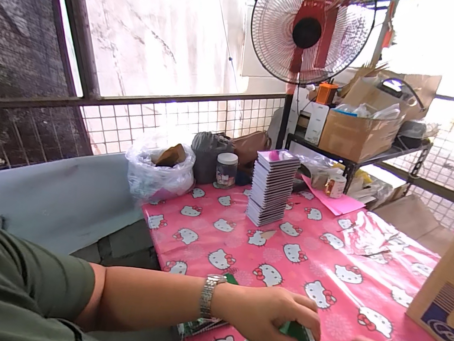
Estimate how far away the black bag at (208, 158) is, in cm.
116.4
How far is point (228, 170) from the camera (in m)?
1.11
